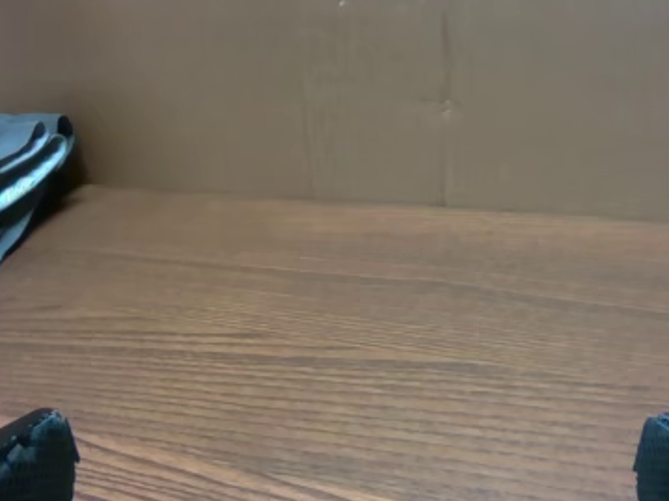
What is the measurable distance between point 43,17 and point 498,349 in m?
0.609

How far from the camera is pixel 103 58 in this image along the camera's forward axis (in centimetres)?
67.8

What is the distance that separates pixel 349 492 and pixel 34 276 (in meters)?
0.388

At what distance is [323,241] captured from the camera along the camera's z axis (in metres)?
0.583

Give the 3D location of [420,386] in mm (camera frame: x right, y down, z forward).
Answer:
(55, 87, 389)

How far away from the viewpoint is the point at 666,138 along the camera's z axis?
0.529 metres

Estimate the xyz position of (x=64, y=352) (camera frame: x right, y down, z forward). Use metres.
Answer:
(-0.197, 0.075, 0.451)

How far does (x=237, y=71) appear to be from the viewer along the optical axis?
63.2 cm

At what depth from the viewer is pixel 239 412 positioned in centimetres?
38.1

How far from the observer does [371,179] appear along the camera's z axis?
0.645m

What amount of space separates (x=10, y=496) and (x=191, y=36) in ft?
2.020

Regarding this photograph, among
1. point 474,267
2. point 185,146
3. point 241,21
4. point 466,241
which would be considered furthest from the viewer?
point 185,146

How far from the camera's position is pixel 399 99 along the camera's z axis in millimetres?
592

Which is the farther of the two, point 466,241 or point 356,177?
point 356,177

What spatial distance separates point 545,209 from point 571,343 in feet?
0.712

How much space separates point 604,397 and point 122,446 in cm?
29.0

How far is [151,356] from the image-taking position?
1.445 ft

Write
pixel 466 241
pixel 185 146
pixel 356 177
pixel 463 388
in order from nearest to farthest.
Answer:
pixel 463 388 → pixel 466 241 → pixel 356 177 → pixel 185 146

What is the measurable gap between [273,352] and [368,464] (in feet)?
0.400

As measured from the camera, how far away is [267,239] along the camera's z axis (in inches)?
23.51

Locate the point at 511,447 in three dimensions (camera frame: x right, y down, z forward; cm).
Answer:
(9.9, 11.0, 33.7)

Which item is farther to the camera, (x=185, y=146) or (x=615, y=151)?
(x=185, y=146)

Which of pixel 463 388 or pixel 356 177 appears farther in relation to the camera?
pixel 356 177
